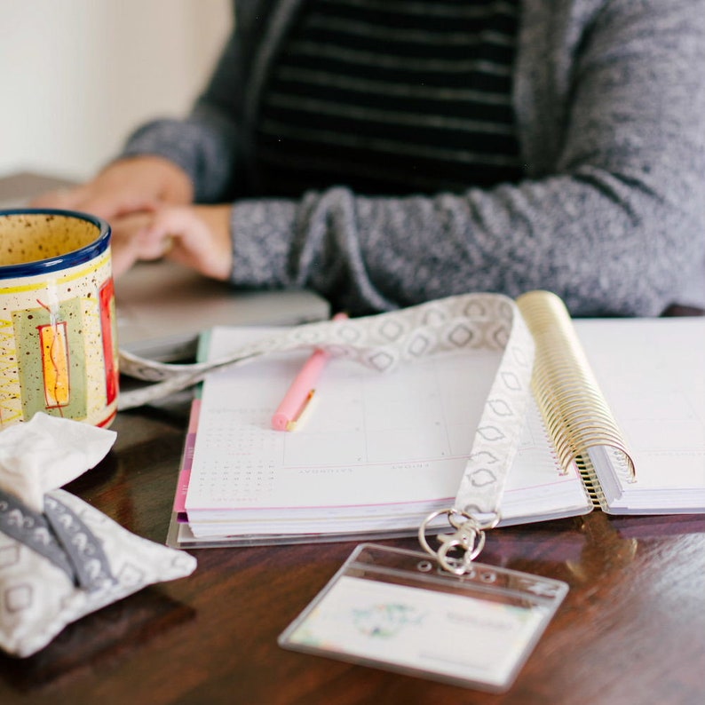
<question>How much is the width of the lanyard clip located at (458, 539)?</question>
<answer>Roughly 0.03 m</answer>
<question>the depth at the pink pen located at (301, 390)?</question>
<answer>Roughly 0.64 m</answer>
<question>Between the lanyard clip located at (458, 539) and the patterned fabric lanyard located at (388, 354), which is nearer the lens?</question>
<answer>The lanyard clip</answer>
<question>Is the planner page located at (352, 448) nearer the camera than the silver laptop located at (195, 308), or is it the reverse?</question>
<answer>The planner page</answer>
